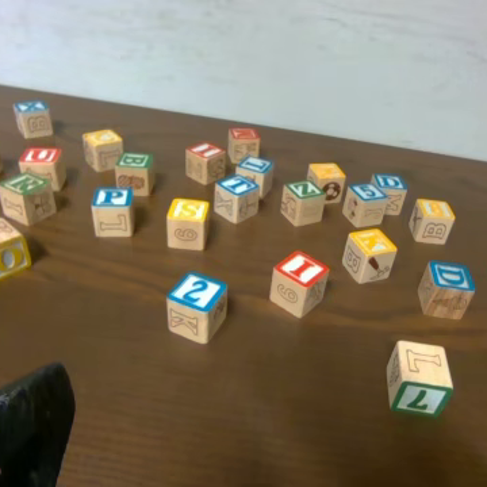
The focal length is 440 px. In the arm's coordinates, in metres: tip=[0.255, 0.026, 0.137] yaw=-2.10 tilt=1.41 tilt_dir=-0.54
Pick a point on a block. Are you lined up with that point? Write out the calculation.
Block: at (199, 295)
Going straight down, the gripper lands: below the image
Offset right in the image: about -0.047 m
Offset up in the image: about 0.152 m
Image right, in the arm's axes = (cos(yaw), sin(yaw)) = (cos(-2.10), sin(-2.10)) = (-0.505, -0.863)
Image up, in the arm's axes = (-sin(yaw), cos(yaw)) = (0.863, -0.505)
Move = offset right * image right + offset up * image up = -0.047 * (-0.505, -0.863) + 0.152 * (0.863, -0.505) = (0.155, -0.036) m
New position = tip + move = (0.255, 0.026) + (0.155, -0.036) = (0.410, -0.010) m
Length of the move = sqrt(0.155^2 + (-0.036)^2) = 0.159 m
Lined up (within 0.02 m)? 0.159 >= 0.02, so no
